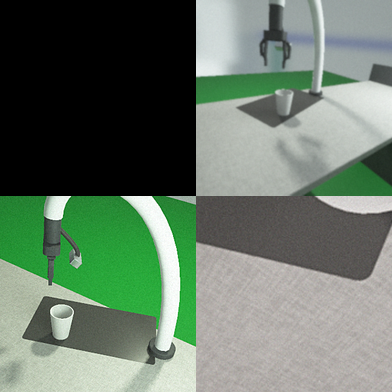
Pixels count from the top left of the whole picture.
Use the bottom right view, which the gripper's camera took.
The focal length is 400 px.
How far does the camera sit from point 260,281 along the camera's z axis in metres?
0.309

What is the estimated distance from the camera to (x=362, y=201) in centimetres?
17.9

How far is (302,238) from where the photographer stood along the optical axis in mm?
290

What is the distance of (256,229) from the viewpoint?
28.7cm

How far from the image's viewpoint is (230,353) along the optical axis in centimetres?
34.6

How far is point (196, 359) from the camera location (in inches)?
13.76
